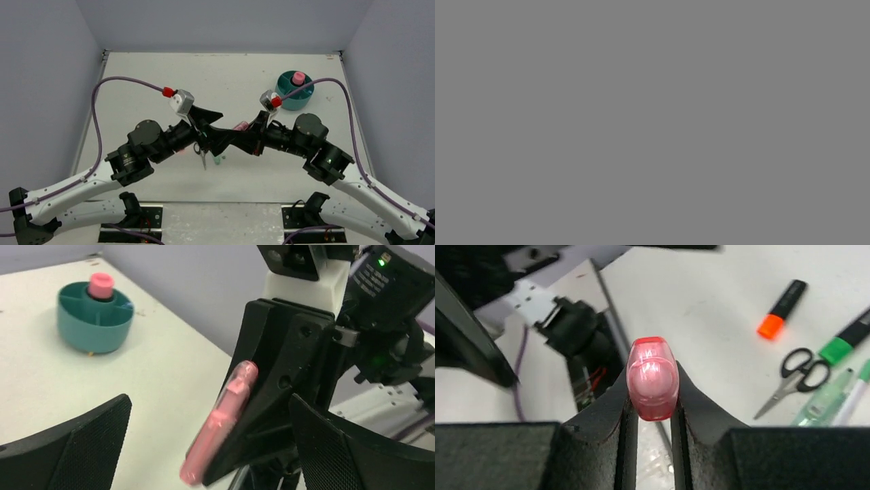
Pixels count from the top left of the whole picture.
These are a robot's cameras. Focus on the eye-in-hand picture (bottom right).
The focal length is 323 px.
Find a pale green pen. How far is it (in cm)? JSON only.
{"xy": [832, 395], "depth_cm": 37.9}
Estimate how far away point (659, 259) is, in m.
0.67
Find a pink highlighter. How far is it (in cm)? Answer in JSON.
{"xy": [652, 378], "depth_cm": 10.7}
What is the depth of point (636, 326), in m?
0.60
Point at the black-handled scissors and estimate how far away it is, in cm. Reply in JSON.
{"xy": [796, 376], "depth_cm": 41.7}
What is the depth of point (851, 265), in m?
0.47
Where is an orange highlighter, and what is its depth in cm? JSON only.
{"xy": [782, 309], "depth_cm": 46.5}
